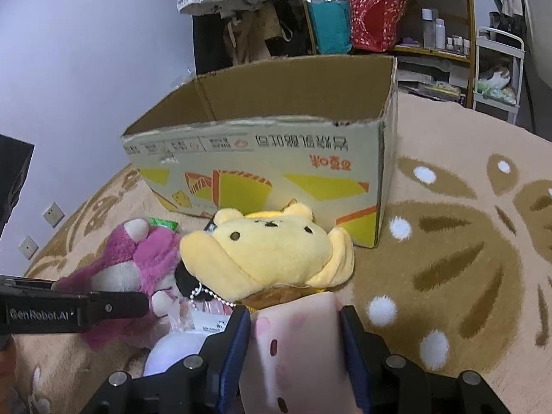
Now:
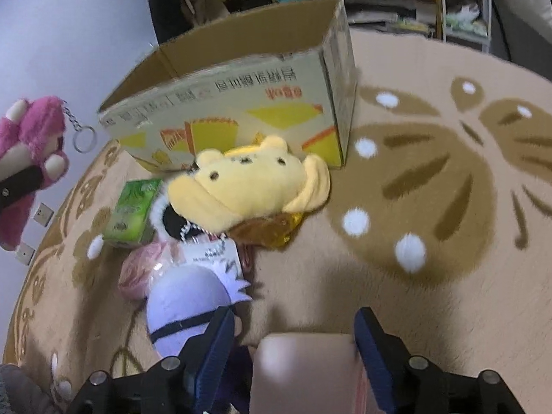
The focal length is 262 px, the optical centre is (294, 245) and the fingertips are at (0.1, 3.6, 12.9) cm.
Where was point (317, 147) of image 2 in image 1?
[351, 223]
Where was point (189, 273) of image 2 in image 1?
[195, 340]
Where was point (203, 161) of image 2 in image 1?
[222, 219]
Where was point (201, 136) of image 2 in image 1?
[228, 190]
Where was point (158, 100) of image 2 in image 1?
[189, 141]
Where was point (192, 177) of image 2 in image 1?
[210, 235]
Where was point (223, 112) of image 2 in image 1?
[257, 169]
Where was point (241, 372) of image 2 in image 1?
out of view
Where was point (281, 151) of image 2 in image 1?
[307, 220]
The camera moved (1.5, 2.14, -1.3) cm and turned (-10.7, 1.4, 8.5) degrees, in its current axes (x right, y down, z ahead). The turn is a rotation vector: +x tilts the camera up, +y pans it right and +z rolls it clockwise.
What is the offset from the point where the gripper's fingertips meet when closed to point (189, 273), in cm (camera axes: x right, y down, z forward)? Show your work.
Match in image 1: (195, 340)
Lens distortion: too large to triangulate
Depth ≈ 15.7 cm
Right of the camera ≈ -6.7 cm
Down from the camera ≈ 1.8 cm
From the fingertips = (right, down, depth) − fingertips = (-6.7, 1.8, 15.7) − (0.1, 3.6, 12.9) = (-6.8, -1.8, 2.8) cm
Is that point where the fingertips would close? no
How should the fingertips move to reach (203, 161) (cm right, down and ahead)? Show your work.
Match in image 1: (222, 219)
Lens distortion: too large to triangulate
Depth ≈ 17.7 cm
Right of the camera ≈ -6.7 cm
Down from the camera ≈ -6.2 cm
From the fingertips = (right, down, depth) − fingertips = (-6.7, -6.2, 17.7) − (0.1, 3.6, 12.9) = (-6.8, -9.8, 4.8) cm
Is that point where the fingertips would close? no
